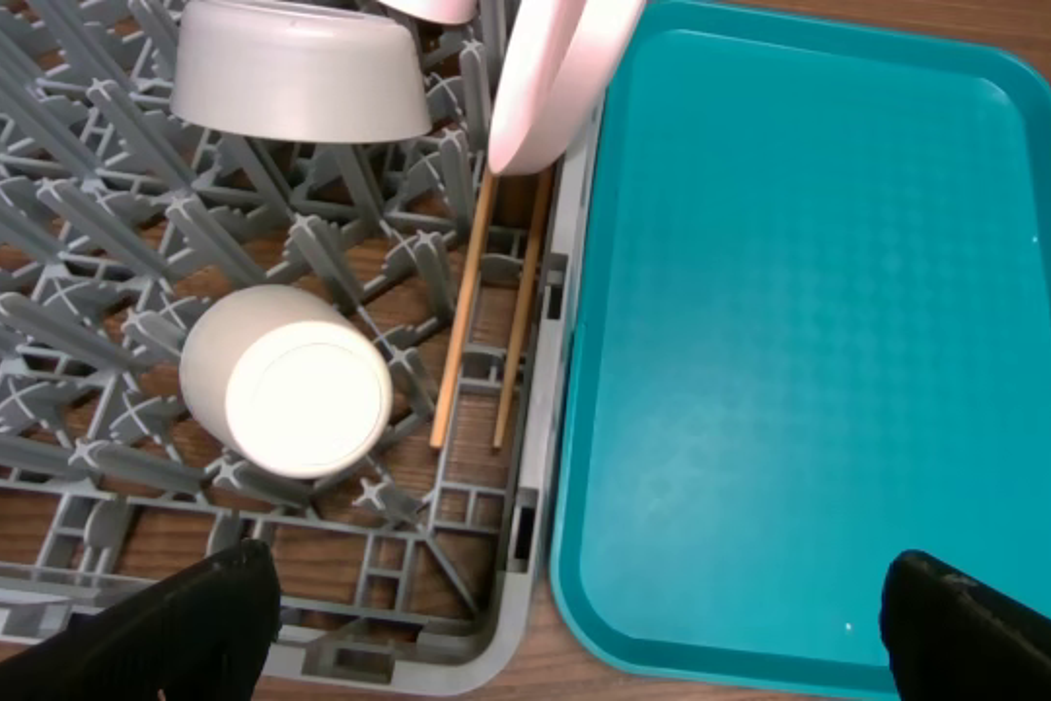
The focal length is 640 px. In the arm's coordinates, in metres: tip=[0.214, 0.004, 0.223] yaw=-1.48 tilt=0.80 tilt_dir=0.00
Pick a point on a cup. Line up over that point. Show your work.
Cup: at (285, 380)
Going straight down, the gripper lands at: (543, 576)
Error right in the picture ≈ -0.091 m
Error up in the picture ≈ 0.062 m
Picture right, in the arm's axes = (cos(yaw), sin(yaw)) = (cos(-1.48), sin(-1.48)) = (0.091, -0.996)
Picture up, in the arm's axes = (-sin(yaw), cos(yaw)) = (0.996, 0.091)
Move = error right × picture right + error up × picture up = -0.091 × (0.091, -0.996) + 0.062 × (0.996, 0.091) = (0.053, 0.096) m
New position = tip + move = (0.214, 0.004) + (0.053, 0.096) = (0.267, 0.100) m
Distance to move = √(0.053² + 0.096²) = 0.110 m
Lined up already (within 0.02 m)? 0.110 ≥ 0.02, so no
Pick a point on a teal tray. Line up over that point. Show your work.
Teal tray: at (839, 411)
Going straight down, the gripper lands at: (543, 576)
Error right in the picture ≈ 0.167 m
Error up in the picture ≈ 0.087 m
Picture right, in the arm's axes = (cos(yaw), sin(yaw)) = (cos(-1.48), sin(-1.48)) = (0.091, -0.996)
Picture up, in the arm's axes = (-sin(yaw), cos(yaw)) = (0.996, 0.091)
Move = error right × picture right + error up × picture up = 0.167 × (0.091, -0.996) + 0.087 × (0.996, 0.091) = (0.102, -0.158) m
New position = tip + move = (0.214, 0.004) + (0.102, -0.158) = (0.316, -0.154) m
Distance to move = √(0.102² + (-0.158)²) = 0.188 m
Lined up already (within 0.02 m)? 0.188 ≥ 0.02, so no
